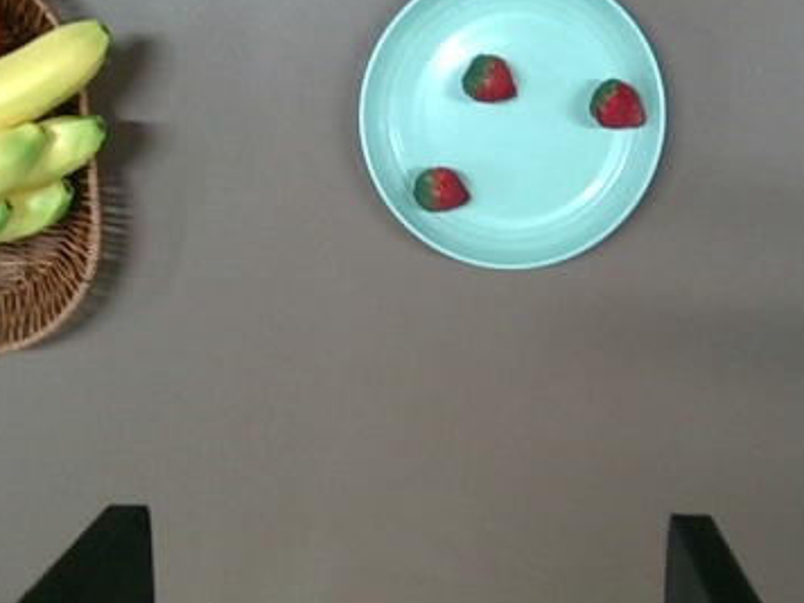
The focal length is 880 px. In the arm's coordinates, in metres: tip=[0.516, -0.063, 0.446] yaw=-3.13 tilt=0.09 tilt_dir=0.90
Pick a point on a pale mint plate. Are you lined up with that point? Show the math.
Pale mint plate: pixel (556, 179)
Spot straight below the gripper: (486, 223)
Gap right in the image ≈ 0.048 m
Gap up in the image ≈ 0.029 m
Image right, in the arm's axes = (cos(yaw), sin(yaw)) = (cos(-3.13), sin(-3.13)) = (-1.000, -0.012)
Image up, in the arm's axes = (-sin(yaw), cos(yaw)) = (0.012, -1.000)
Move = gap right × image right + gap up × image up = 0.048 × (-1.000, -0.012) + 0.029 × (0.012, -1.000) = (-0.048, -0.030) m
Goal = tip + move = (0.516, -0.063) + (-0.048, -0.030) = (0.468, -0.093) m
Distance to move = √((-0.048)² + (-0.030)²) = 0.057 m
Lined up (within 0.02 m)? 0.057 ≥ 0.02, so no
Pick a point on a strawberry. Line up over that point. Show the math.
Strawberry: pixel (486, 77)
Spot straight below the gripper: (486, 223)
Gap right in the image ≈ 0.002 m
Gap up in the image ≈ 0.098 m
Image right, in the arm's axes = (cos(yaw), sin(yaw)) = (cos(-3.13), sin(-3.13)) = (-1.000, -0.012)
Image up, in the arm's axes = (-sin(yaw), cos(yaw)) = (0.012, -1.000)
Move = gap right × image right + gap up × image up = 0.002 × (-1.000, -0.012) + 0.098 × (0.012, -1.000) = (-0.001, -0.098) m
Goal = tip + move = (0.516, -0.063) + (-0.001, -0.098) = (0.515, -0.161) m
Distance to move = √((-0.001)² + (-0.098)²) = 0.098 m
Lined up to begin with (within 0.02 m)? 0.098 ≥ 0.02, so no
